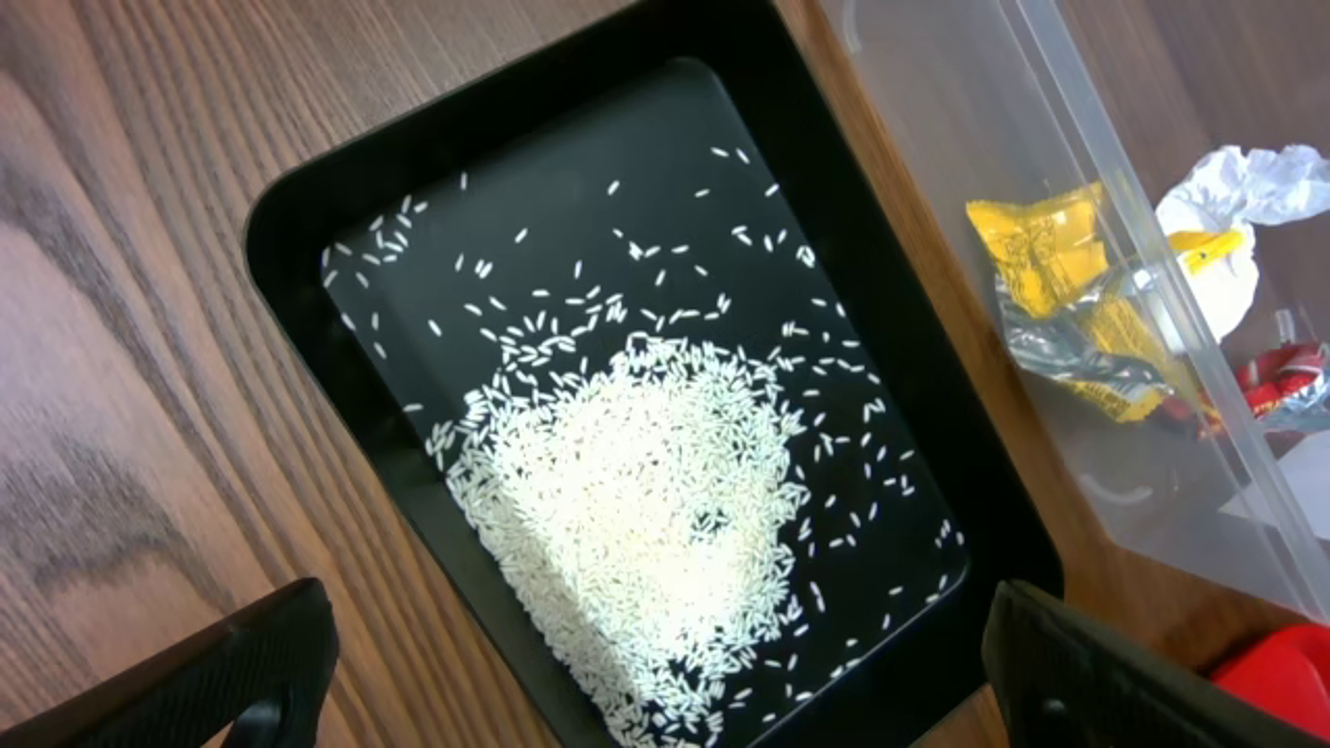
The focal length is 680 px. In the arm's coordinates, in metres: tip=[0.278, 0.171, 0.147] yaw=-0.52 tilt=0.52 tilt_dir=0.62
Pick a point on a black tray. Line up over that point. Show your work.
Black tray: pixel (676, 82)
Where the gripper would land: (561, 474)
Offset right in the picture ≈ 0.040 m
Offset up in the picture ≈ 0.148 m
Picture right, in the arm's axes = (cos(yaw), sin(yaw)) = (cos(-0.52), sin(-0.52)) = (0.868, -0.497)
Picture up, in the arm's axes = (-sin(yaw), cos(yaw)) = (0.497, 0.868)
Move = offset right × picture right + offset up × picture up = 0.040 × (0.868, -0.497) + 0.148 × (0.497, 0.868) = (0.108, 0.109) m
New position = tip + move = (0.278, 0.171) + (0.108, 0.109) = (0.386, 0.280) m
Length of the move = √(0.108² + 0.109²) = 0.153 m
Lined up before moving (within 0.02 m)? 0.153 ≥ 0.02, so no
